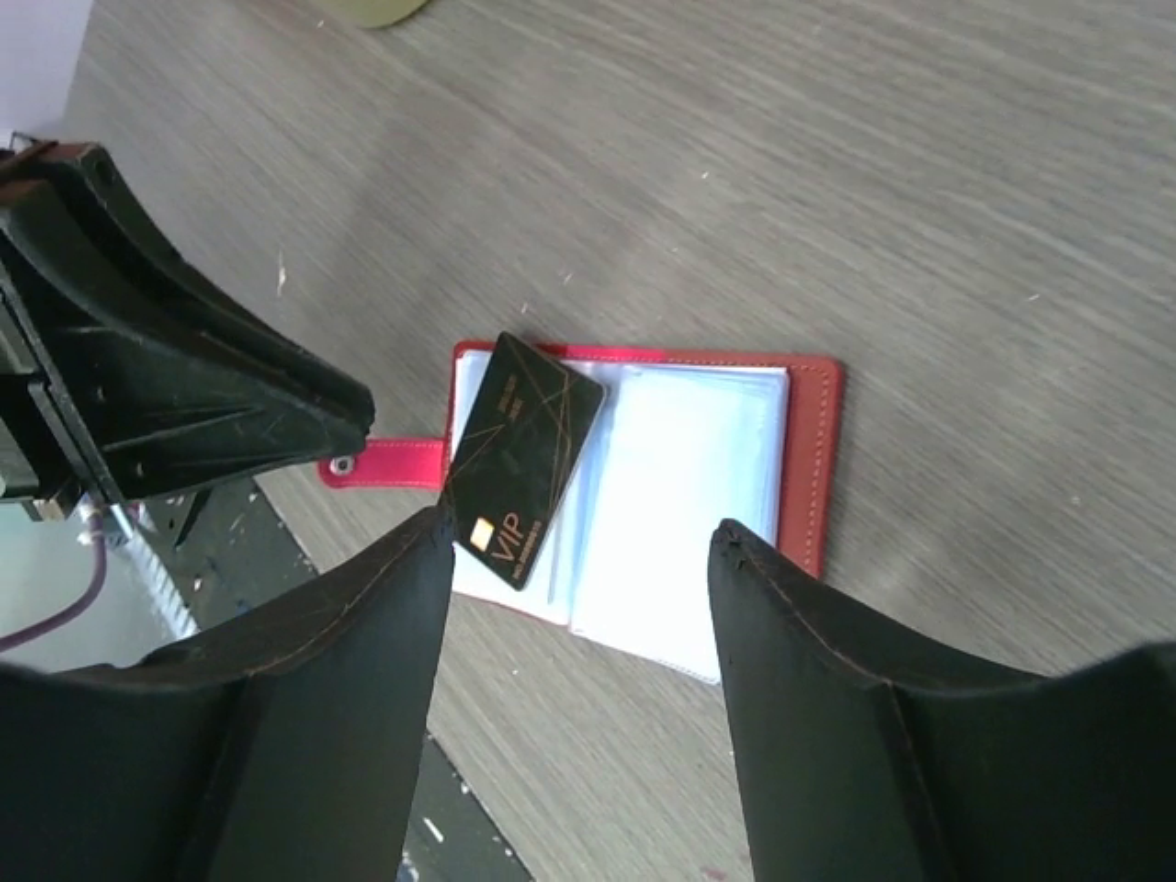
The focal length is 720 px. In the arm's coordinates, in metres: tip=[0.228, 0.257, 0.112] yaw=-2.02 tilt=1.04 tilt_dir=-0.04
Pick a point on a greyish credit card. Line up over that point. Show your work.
Greyish credit card: pixel (533, 414)
Spot straight below the gripper: (752, 508)
Offset right in the image ≈ -0.079 m
Offset up in the image ≈ 0.032 m
Image right, in the arm's axes = (cos(yaw), sin(yaw)) = (cos(-2.02), sin(-2.02)) = (-0.434, -0.901)
Image up, in the arm's axes = (-sin(yaw), cos(yaw)) = (0.901, -0.434)
Move = offset right × image right + offset up × image up = -0.079 × (-0.434, -0.901) + 0.032 × (0.901, -0.434) = (0.063, 0.057) m
Target = tip + move = (0.228, 0.257) + (0.063, 0.057) = (0.291, 0.314) m
Distance to move = √(0.063² + 0.057²) = 0.085 m
Lined up before the move (within 0.02 m)? 0.085 ≥ 0.02, so no
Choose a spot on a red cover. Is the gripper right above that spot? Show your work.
Red cover: pixel (394, 460)
Spot straight below the gripper: (752, 508)
Offset right in the image ≈ -0.154 m
Offset up in the image ≈ 0.015 m
Image right, in the arm's axes = (cos(yaw), sin(yaw)) = (cos(-2.02), sin(-2.02)) = (-0.434, -0.901)
Image up, in the arm's axes = (-sin(yaw), cos(yaw)) = (0.901, -0.434)
Move = offset right × image right + offset up × image up = -0.154 × (-0.434, -0.901) + 0.015 × (0.901, -0.434) = (0.080, 0.132) m
Target = tip + move = (0.228, 0.257) + (0.080, 0.132) = (0.308, 0.389) m
Distance to move = √(0.080² + 0.132²) = 0.154 m
Lined up (within 0.02 m)? 0.154 ≥ 0.02, so no
